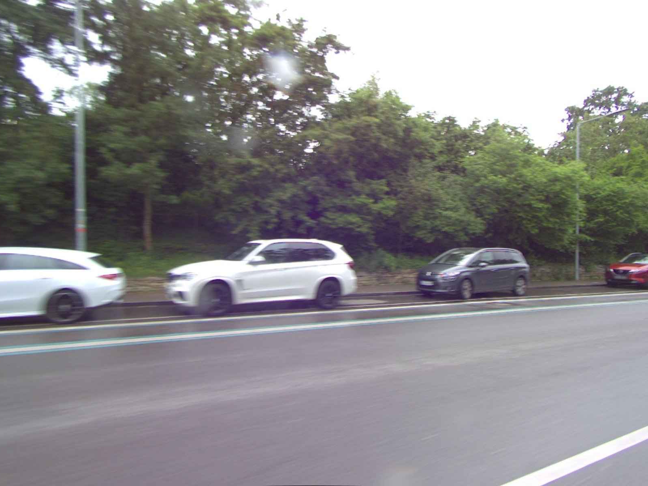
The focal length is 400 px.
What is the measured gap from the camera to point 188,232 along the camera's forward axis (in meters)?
16.2

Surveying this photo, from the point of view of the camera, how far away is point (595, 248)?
2796cm

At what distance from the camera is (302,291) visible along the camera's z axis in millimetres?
9949

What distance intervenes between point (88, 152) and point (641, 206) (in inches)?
1056

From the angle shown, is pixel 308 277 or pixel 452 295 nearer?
pixel 308 277

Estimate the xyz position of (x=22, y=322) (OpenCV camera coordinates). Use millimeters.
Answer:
(-5728, 1446, 7433)

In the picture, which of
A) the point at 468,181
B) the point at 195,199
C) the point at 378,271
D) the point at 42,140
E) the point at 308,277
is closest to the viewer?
the point at 308,277

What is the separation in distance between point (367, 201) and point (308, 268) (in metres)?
6.17

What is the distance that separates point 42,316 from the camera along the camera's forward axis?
25.5 feet

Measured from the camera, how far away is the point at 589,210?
2312 cm

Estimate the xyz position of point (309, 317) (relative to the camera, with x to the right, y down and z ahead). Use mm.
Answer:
(-374, 1793, 9914)

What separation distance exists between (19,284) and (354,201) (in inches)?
435

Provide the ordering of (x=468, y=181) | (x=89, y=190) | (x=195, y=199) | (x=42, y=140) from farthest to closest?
(x=468, y=181)
(x=195, y=199)
(x=89, y=190)
(x=42, y=140)

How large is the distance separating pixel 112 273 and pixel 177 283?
133cm

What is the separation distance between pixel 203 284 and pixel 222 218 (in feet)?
20.0

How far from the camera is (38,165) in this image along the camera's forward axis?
11293mm

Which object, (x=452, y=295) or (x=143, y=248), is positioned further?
(x=143, y=248)

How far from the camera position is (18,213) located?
11050 millimetres

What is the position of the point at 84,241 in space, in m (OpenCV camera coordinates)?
(-8.12, -0.03, 13.31)

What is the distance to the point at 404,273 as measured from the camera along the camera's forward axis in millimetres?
16988

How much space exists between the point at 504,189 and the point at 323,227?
8.37 metres

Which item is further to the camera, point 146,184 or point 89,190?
point 89,190

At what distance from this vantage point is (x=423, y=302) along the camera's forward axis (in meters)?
11.3
